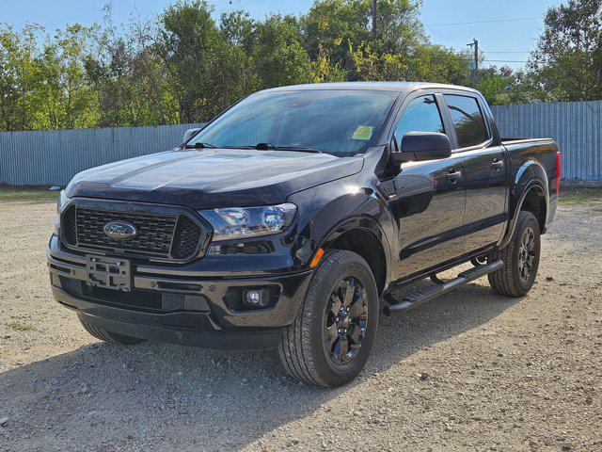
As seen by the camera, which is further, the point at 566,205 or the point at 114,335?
the point at 566,205

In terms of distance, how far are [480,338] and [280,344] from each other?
199 cm

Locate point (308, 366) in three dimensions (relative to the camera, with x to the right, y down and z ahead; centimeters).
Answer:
(4, 80, 388)

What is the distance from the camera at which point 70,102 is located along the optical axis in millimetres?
31219

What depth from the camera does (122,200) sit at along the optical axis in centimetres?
375

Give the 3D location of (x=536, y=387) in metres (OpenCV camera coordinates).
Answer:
(1.45, 0.99, 4.19)

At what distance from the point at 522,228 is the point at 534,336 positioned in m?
1.36

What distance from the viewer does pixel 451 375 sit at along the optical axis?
441 cm

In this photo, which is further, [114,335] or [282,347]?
[114,335]

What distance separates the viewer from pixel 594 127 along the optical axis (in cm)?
1770

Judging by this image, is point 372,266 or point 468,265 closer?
point 372,266

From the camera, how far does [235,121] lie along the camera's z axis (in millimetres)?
5344

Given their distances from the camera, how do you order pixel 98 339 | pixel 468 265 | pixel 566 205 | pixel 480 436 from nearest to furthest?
pixel 480 436, pixel 98 339, pixel 468 265, pixel 566 205

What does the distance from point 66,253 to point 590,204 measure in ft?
41.8

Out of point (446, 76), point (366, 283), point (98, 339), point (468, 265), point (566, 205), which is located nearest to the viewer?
point (366, 283)

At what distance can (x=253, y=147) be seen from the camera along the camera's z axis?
481cm

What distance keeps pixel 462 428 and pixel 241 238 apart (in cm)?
155

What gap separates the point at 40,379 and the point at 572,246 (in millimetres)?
7194

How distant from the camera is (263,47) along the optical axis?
24.2 m

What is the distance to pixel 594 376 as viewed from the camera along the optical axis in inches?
172

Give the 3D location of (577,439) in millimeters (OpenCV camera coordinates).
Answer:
(1420, 1096, 3512)

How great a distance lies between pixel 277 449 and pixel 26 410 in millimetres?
1525

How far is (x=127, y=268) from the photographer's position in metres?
3.69
